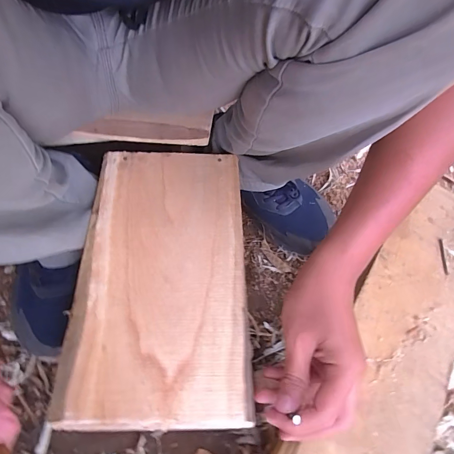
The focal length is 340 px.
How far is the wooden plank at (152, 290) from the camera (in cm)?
37.4
